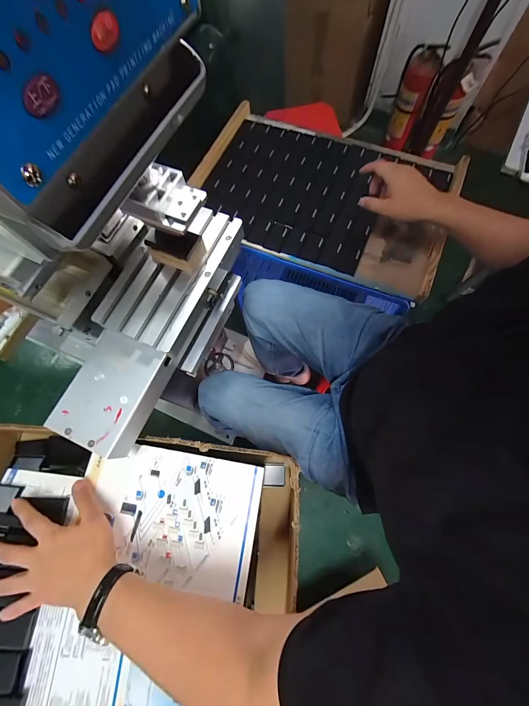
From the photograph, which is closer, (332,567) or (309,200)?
(309,200)

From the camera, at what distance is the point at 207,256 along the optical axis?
0.425m

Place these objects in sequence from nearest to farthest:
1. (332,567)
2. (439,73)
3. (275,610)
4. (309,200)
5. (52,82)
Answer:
(52,82)
(275,610)
(309,200)
(332,567)
(439,73)

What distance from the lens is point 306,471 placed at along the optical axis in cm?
55.5

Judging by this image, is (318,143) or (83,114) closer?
(83,114)

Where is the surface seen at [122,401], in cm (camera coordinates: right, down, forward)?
(-19.5, 6.7, 38.3)

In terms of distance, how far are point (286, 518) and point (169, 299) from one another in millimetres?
441

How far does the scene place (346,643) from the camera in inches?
7.76

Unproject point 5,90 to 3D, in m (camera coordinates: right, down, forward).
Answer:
(-0.104, -0.106, 0.112)

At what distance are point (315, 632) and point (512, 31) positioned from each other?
200.1 cm

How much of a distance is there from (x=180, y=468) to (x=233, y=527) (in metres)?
0.120

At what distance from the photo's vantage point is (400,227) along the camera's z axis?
64.0 cm

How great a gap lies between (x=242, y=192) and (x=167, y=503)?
27.37 inches

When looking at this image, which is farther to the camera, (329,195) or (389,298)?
(329,195)

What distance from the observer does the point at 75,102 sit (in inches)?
5.32

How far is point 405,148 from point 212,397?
179.4cm

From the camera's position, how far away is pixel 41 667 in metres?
0.379

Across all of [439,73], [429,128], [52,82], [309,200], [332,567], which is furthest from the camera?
[429,128]

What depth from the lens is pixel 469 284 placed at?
116.2cm

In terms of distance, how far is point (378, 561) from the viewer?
1003 mm

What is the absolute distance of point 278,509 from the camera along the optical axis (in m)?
0.521

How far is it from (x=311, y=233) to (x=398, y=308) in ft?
0.855

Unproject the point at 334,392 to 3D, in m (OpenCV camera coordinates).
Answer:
(0.154, 0.086, 0.611)
